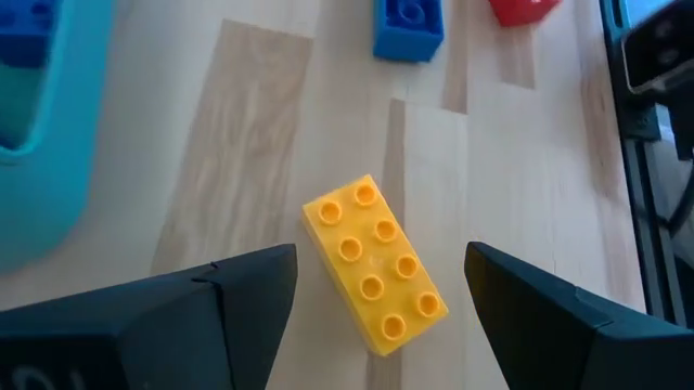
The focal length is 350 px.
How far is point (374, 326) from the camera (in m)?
0.128
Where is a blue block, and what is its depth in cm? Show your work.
Pixel: (408, 20)
Edge pixels: (374, 30), (442, 30)
Size in the image = 442 - 374 = 68 px
Physical size ≈ 3.4 cm
Depth = focal length × physical size / size in the image = 350 × 3.4 / 68 = 17.5 cm
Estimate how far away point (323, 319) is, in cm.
14.5
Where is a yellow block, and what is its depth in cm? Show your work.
Pixel: (388, 291)
Edge pixels: (333, 191), (412, 335)
Size in the image = √((412 - 333)² + (335 - 191)²) = 164 px
Physical size ≈ 6.2 cm
Depth = focal length × physical size / size in the image = 350 × 6.2 / 164 = 13.2 cm
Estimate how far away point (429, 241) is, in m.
0.164
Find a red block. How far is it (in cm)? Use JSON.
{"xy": [522, 16], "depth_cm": 20.9}
